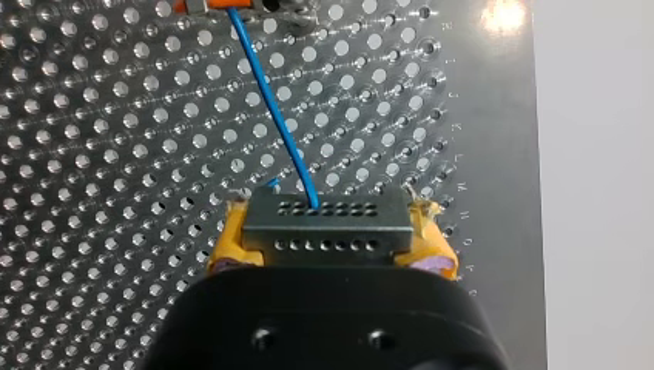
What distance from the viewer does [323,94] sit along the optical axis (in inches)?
12.39

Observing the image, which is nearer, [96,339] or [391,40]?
[391,40]

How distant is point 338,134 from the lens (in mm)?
323

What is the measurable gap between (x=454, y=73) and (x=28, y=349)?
37.4cm

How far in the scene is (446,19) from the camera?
11.69 inches

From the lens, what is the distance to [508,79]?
30.8 cm

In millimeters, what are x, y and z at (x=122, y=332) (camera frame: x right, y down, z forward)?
(-155, 101, 352)

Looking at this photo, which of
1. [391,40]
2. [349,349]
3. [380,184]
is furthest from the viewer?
[380,184]

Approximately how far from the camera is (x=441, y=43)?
0.990 ft

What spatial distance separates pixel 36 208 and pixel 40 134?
0.053 meters

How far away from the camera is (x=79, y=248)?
33.0cm

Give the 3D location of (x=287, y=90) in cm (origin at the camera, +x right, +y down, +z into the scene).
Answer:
(-2.8, -7.3, 31.4)

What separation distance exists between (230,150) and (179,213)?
2.29 inches

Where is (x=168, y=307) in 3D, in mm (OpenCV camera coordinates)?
(-119, 82, 347)

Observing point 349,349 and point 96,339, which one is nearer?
point 349,349

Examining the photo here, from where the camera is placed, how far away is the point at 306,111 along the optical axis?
0.319 m

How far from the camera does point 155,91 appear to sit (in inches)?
11.61

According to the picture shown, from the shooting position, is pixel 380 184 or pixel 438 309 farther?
pixel 380 184

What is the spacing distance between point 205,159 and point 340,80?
0.104 m

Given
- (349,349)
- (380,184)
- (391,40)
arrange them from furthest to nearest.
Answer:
(380,184), (391,40), (349,349)

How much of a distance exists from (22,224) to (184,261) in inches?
4.42

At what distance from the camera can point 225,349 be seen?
0.237 ft

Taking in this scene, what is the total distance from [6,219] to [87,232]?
0.055 meters
